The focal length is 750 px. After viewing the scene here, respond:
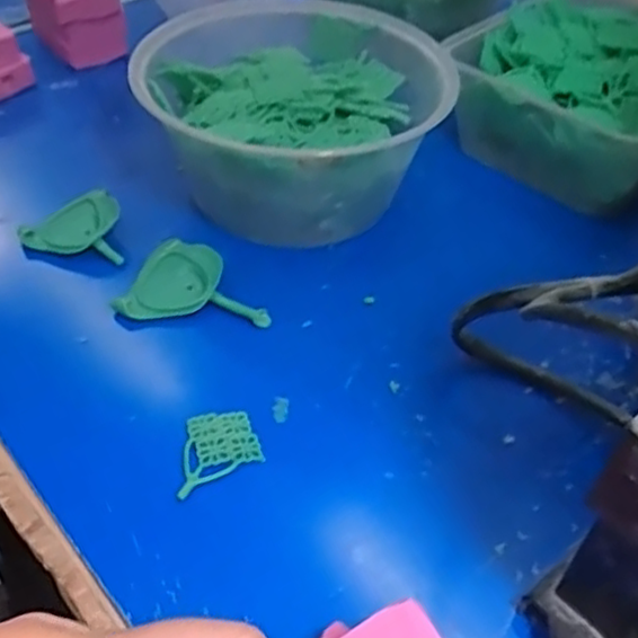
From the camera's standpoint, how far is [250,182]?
367 mm

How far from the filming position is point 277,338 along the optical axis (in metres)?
0.357

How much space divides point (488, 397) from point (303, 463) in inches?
3.57

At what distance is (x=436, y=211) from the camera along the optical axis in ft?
1.434

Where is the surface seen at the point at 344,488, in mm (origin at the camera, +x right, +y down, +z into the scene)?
(10, 69, 302)

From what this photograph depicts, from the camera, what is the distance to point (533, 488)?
0.303 meters

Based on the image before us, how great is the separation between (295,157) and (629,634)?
229 millimetres

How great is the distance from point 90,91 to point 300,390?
28.8 centimetres

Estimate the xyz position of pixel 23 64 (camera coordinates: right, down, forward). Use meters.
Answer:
(-0.200, -0.172, 0.504)

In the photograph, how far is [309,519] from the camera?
29.6 centimetres

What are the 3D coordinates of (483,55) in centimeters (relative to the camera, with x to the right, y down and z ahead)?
(10.0, -16.1, 45.9)

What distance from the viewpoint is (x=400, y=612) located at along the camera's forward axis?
21.8 cm

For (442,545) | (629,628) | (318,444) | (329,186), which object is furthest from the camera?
(329,186)

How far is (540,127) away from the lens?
16.47 inches

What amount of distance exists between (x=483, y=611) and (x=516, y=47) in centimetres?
33.0

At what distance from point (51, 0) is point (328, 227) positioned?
261mm

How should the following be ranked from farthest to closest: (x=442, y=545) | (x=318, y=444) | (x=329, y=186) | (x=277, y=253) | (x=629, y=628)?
(x=277, y=253) → (x=329, y=186) → (x=318, y=444) → (x=442, y=545) → (x=629, y=628)

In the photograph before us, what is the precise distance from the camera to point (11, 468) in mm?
301

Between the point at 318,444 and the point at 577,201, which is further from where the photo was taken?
the point at 577,201

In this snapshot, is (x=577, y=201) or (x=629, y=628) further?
(x=577, y=201)

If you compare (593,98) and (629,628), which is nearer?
(629,628)

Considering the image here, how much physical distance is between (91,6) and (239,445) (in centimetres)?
35.4

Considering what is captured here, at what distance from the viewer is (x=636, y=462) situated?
0.633ft
